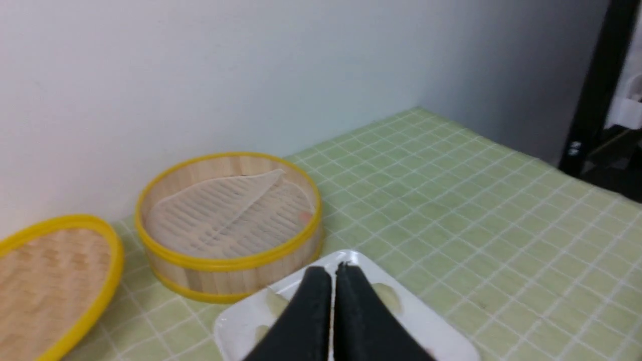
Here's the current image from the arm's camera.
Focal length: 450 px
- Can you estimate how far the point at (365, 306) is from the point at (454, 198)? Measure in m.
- 0.713 m.
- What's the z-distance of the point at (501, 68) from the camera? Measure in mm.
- 1249 mm.
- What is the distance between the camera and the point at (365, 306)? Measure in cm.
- 9.2 cm.
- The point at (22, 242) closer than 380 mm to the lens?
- Nope.
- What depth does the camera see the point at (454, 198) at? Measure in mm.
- 770 mm.
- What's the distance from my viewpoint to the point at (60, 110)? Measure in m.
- 0.579 m.
